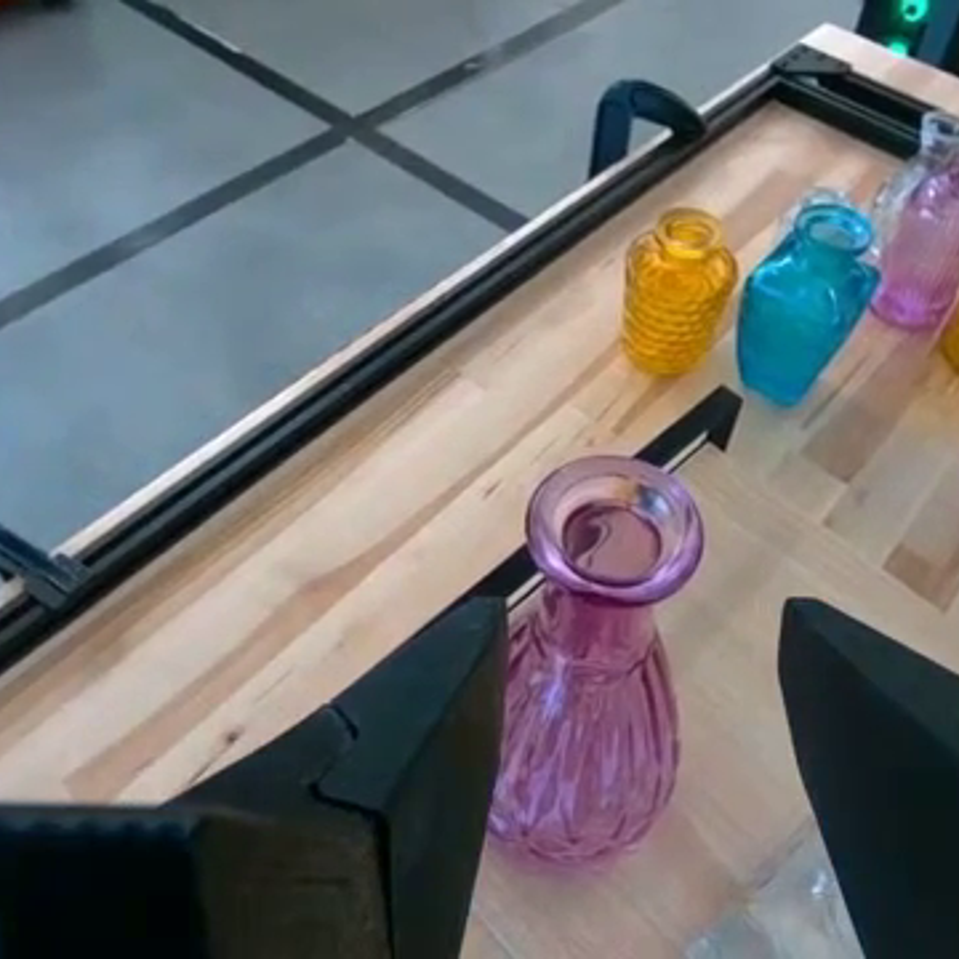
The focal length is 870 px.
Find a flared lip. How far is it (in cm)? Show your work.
Pixel: (664, 576)
Endpoints: (530, 502), (701, 553)
Size in pixels = √((701 - 530)² + (553 - 502)²) = 178 px
True size ≈ 3.5 cm
Distance = focal length · true size / size in pixels = 870 · 3.5 / 178 = 17.1 cm
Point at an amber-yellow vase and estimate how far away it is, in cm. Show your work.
Pixel: (683, 267)
Endpoints: (674, 373), (686, 208)
Size in pixels = √((686 - 674)² + (373 - 208)²) = 165 px
True size ≈ 10.8 cm
Distance = focal length · true size / size in pixels = 870 · 10.8 / 165 = 56.9 cm
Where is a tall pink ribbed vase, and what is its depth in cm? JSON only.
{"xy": [941, 227], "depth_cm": 59.6}
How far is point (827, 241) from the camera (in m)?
0.511
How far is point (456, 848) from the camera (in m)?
0.079
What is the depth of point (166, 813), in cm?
3.5
